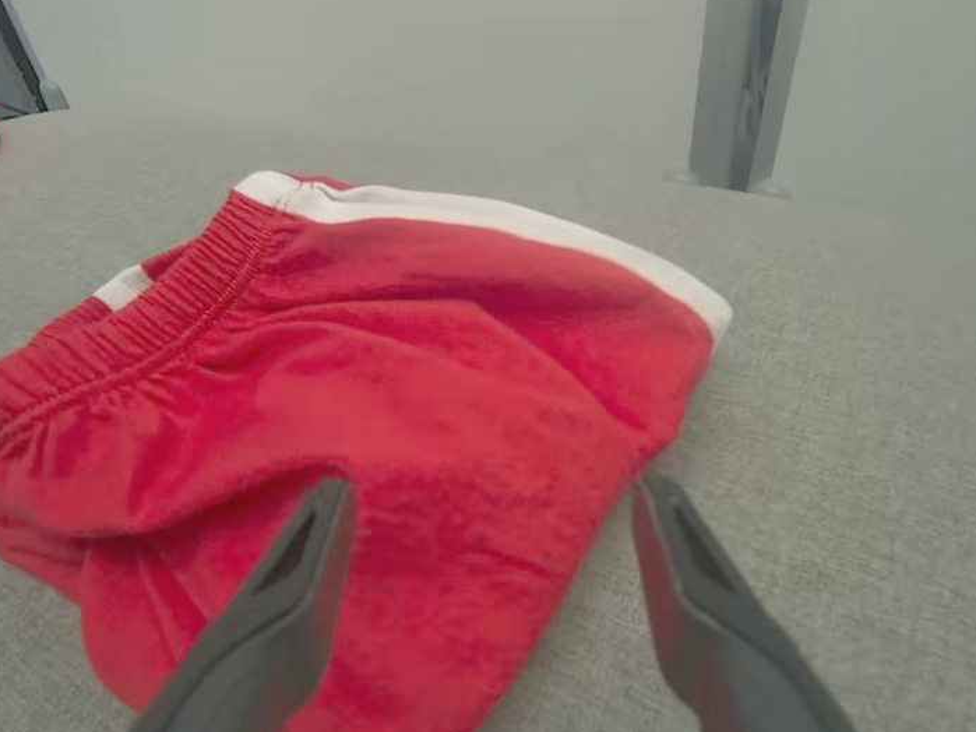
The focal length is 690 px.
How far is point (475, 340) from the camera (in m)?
0.168
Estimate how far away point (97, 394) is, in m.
0.164
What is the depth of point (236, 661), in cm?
7.2
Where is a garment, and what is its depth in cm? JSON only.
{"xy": [423, 344], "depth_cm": 16.7}
